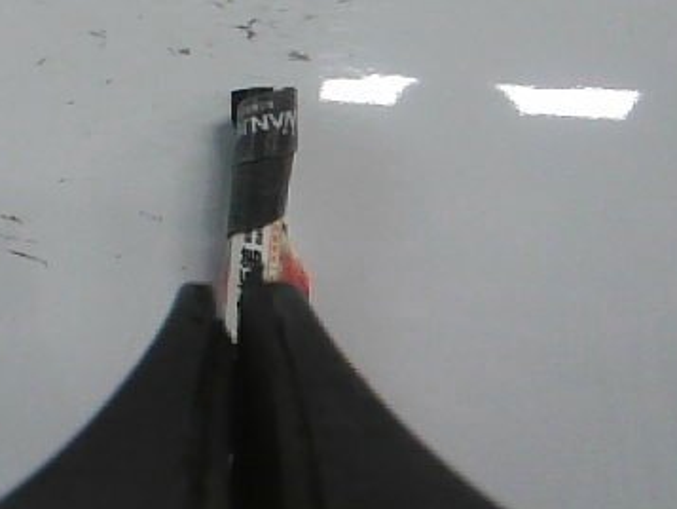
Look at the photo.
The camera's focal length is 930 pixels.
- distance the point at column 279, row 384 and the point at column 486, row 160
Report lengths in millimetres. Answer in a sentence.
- A string stretched from the point at column 279, row 384 to the point at column 486, row 160 would measure 234 millimetres.
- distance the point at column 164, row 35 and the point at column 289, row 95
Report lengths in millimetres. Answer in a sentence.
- A string stretched from the point at column 164, row 35 to the point at column 289, row 95 would measure 57 millimetres.
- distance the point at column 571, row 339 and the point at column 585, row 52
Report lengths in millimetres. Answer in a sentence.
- A string stretched from the point at column 571, row 339 to the point at column 585, row 52 would measure 97 millimetres.
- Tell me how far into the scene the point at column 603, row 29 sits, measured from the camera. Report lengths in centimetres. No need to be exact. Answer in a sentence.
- The estimated depth of the point at column 603, row 29 from the camera is 32 centimetres.
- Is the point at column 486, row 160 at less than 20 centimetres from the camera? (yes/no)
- No
